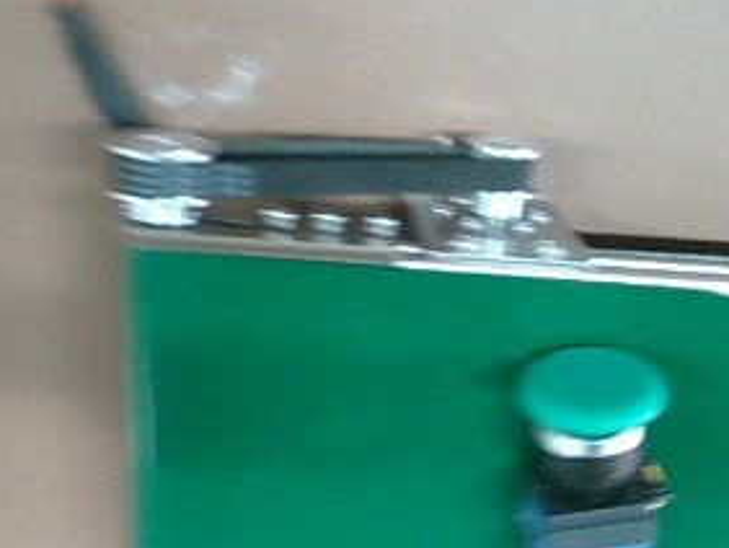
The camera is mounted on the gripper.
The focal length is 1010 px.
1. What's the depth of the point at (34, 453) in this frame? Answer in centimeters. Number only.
37.9
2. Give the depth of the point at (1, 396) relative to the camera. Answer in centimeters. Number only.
37.0
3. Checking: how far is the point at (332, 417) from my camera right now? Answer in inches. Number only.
11.9
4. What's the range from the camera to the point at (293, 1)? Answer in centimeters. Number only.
32.9
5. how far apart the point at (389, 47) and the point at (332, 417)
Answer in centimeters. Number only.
12.1
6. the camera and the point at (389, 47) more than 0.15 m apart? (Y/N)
Y
